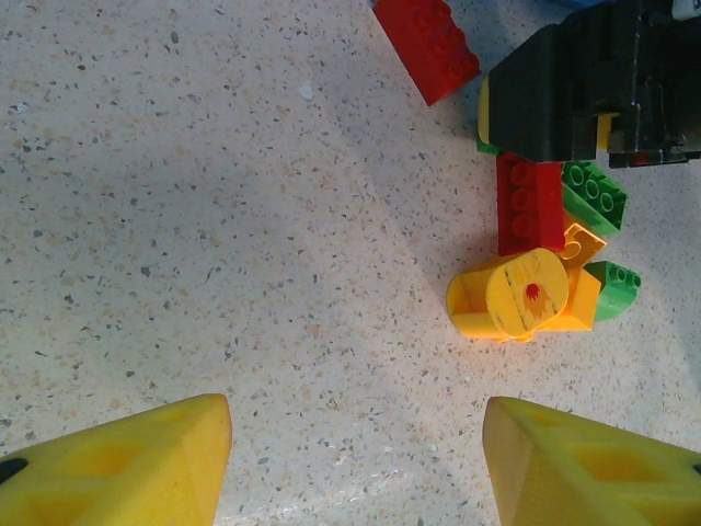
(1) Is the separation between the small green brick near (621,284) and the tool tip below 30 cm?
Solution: yes
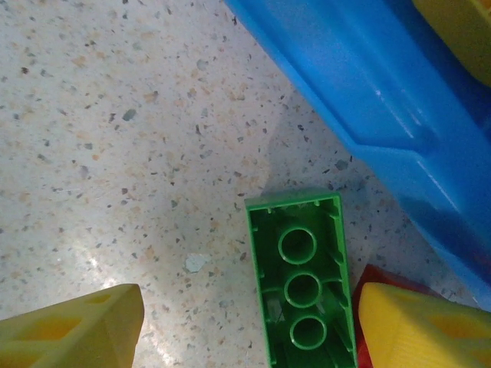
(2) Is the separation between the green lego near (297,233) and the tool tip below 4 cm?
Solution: yes
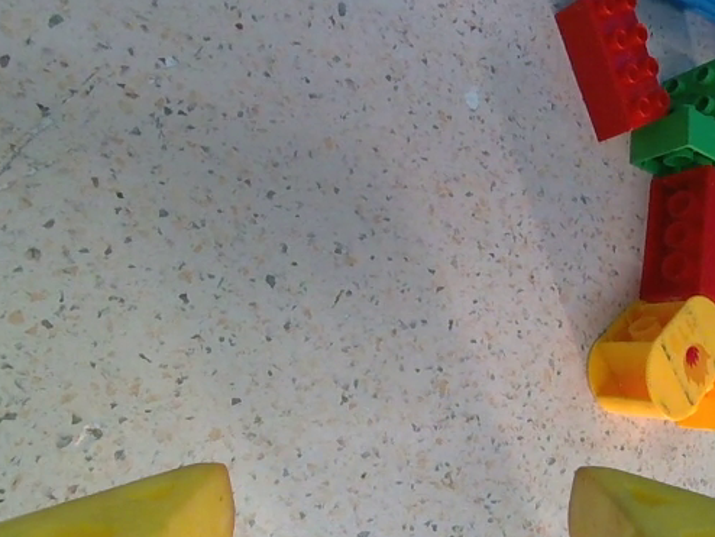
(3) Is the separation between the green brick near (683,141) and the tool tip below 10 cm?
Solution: no
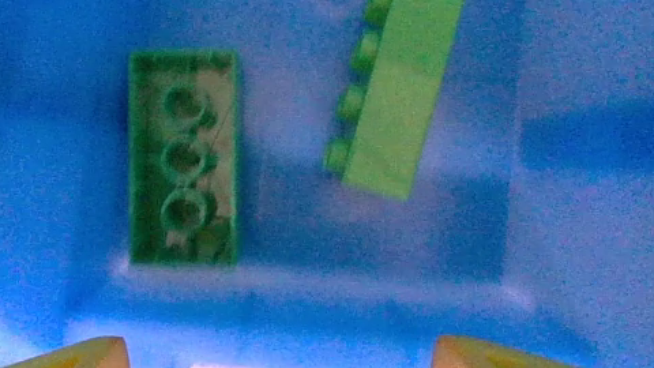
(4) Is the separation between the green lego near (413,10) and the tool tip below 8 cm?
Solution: no
